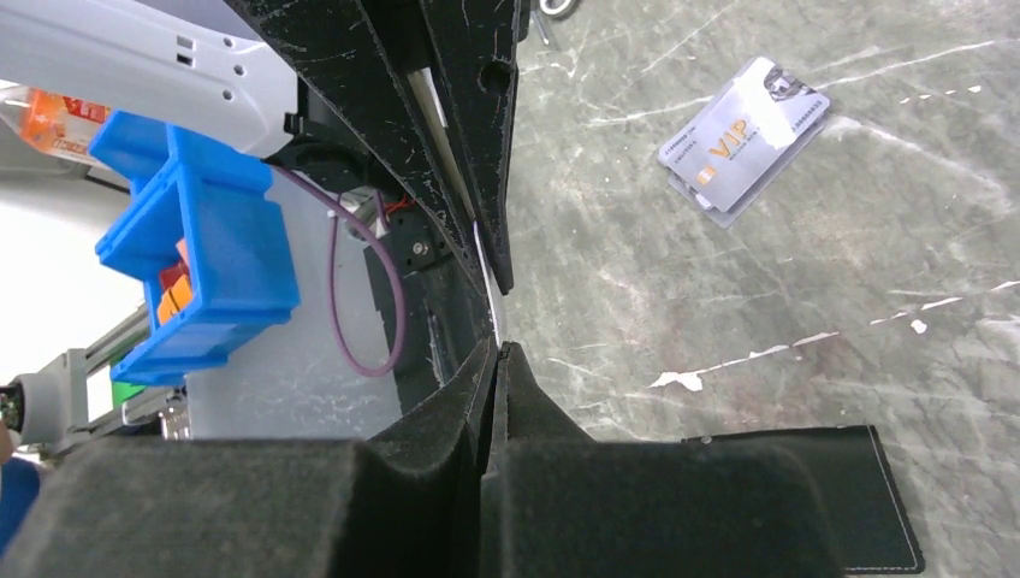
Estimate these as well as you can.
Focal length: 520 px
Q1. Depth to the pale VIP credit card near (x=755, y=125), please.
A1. 32.1 cm or so.

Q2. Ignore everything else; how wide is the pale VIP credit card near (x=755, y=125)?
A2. It's about 6.1 cm across.

